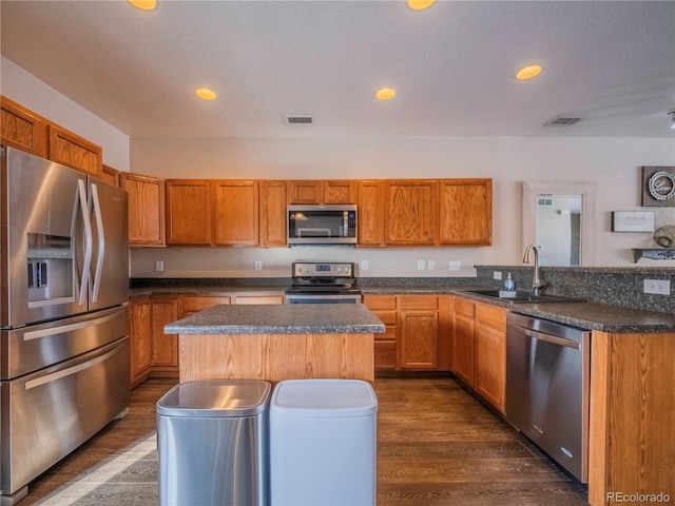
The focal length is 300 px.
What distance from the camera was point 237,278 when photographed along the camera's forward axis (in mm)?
3707

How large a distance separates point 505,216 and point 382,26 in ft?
9.21

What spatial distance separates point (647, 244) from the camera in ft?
12.4

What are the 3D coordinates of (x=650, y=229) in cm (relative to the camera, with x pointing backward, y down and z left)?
(-374, -29, -386)

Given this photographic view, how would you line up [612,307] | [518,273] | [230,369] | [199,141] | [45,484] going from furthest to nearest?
1. [199,141]
2. [518,273]
3. [612,307]
4. [45,484]
5. [230,369]

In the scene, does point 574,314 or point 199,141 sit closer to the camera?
point 574,314

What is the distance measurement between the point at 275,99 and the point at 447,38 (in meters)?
1.52

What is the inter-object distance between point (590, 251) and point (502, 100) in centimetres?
235

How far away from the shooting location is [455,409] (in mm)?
2533

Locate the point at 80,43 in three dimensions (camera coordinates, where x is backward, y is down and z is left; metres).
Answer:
(-2.02, -1.40, 1.72)

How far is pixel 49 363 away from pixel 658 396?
127 inches

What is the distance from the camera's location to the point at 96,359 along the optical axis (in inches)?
80.6

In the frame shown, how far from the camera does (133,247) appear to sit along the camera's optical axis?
3496 mm

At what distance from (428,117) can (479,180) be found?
36.0 inches

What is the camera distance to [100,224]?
6.76ft

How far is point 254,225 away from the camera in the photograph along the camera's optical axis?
135 inches

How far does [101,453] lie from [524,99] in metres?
4.33

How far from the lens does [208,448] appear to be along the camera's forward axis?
3.63 feet

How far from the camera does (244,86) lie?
2549mm

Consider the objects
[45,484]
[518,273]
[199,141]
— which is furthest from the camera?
[199,141]

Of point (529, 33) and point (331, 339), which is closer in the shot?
point (331, 339)

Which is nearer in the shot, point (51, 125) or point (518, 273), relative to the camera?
point (51, 125)

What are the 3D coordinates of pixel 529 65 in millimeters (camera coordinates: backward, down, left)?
(-2281, -1412, -1451)
